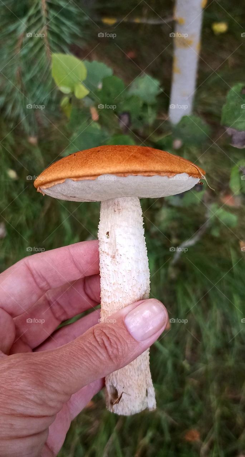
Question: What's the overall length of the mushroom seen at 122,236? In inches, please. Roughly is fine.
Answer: That's around 5 inches.

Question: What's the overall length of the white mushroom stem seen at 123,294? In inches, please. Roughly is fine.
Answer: That's around 4 inches.

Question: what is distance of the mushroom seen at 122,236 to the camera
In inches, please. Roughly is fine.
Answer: I'd estimate 6 inches.

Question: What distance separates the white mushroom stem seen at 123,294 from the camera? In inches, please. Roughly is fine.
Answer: Roughly 6 inches.

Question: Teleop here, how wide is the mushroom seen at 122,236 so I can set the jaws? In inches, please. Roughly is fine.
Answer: 3 inches, roughly.

